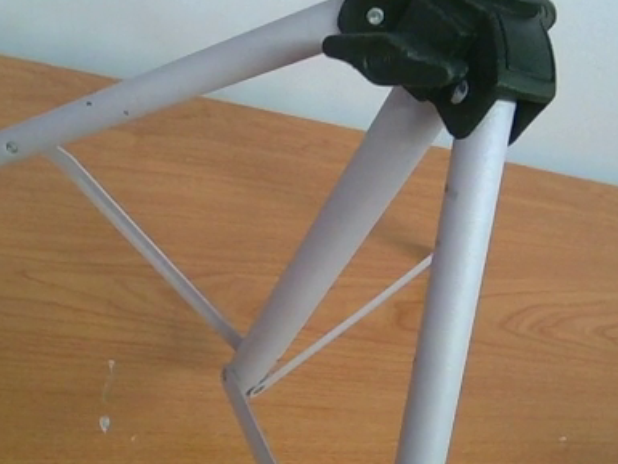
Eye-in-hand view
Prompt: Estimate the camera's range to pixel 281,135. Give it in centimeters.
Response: 51.8

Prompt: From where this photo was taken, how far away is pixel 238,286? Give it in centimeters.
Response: 39.7

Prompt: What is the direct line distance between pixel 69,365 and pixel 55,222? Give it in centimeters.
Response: 9.9

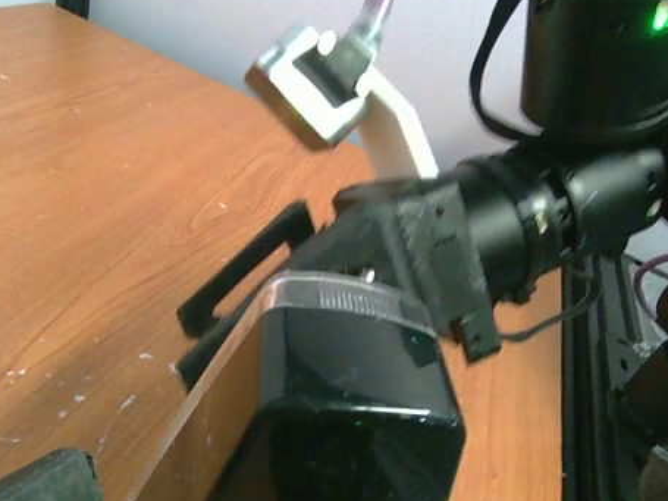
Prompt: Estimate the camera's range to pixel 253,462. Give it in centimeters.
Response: 9.4

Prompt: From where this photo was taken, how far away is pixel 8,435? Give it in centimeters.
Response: 27.7

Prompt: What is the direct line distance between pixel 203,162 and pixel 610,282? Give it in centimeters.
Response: 44.4

